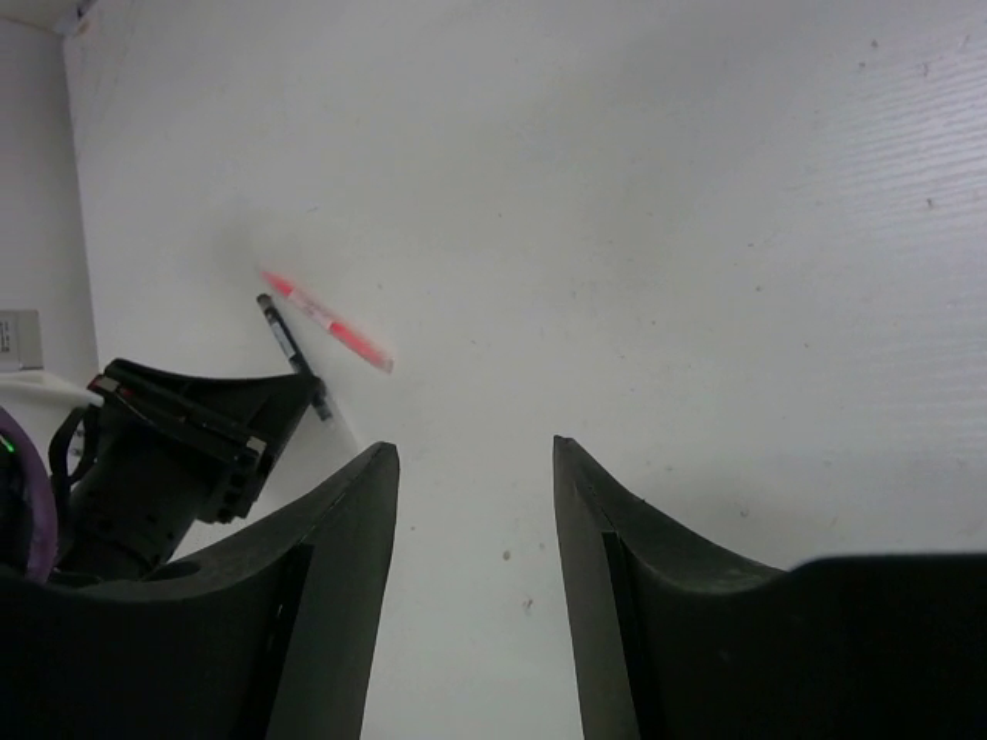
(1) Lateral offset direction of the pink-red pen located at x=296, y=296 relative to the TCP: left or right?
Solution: left
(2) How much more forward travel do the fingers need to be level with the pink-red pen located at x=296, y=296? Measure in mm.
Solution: 227
